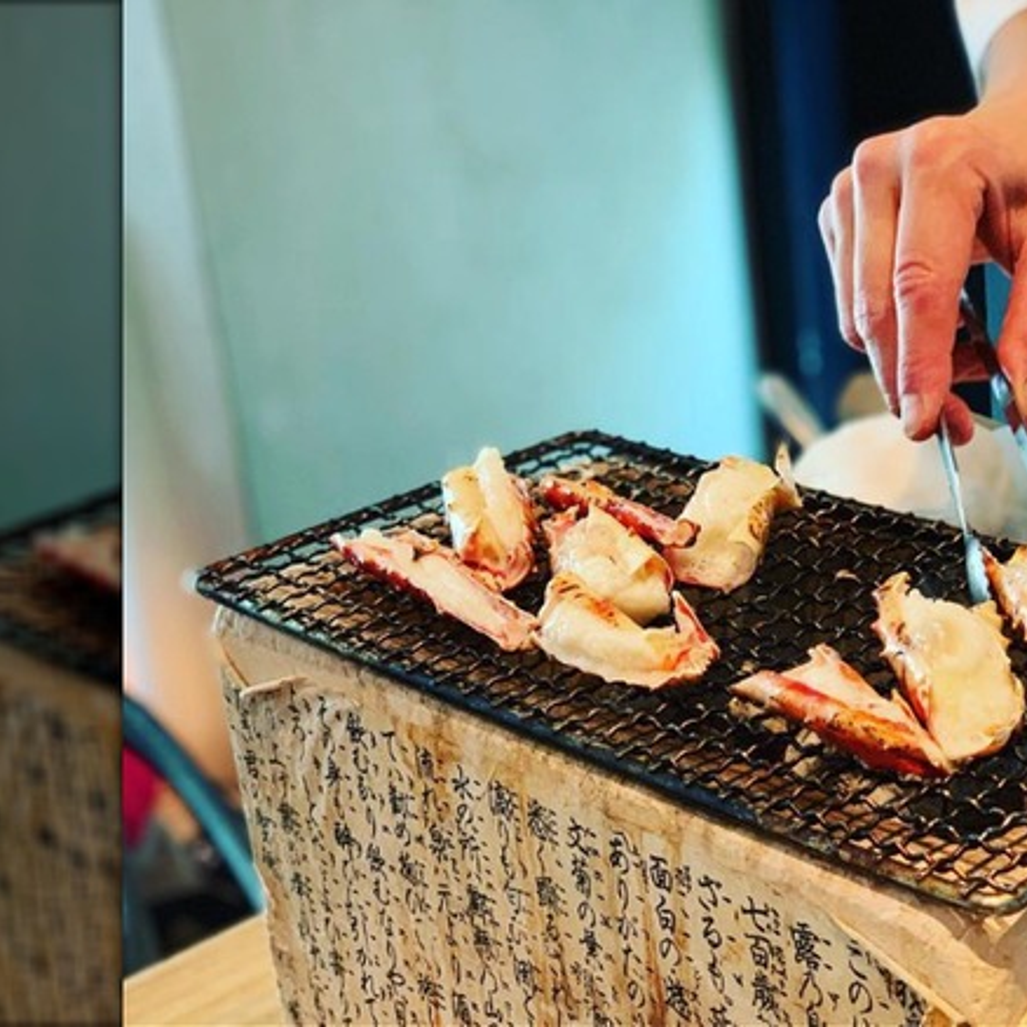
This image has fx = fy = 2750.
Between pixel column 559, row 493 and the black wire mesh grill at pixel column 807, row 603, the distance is nine centimetres.
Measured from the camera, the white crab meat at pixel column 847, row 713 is eighty-four centimetres away.
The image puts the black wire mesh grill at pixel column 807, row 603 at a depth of ninety-two centimetres.
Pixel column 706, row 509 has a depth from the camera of ninety-two centimetres.
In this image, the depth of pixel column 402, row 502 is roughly ninety-three centimetres.
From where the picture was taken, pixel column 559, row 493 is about ninety-two centimetres away.
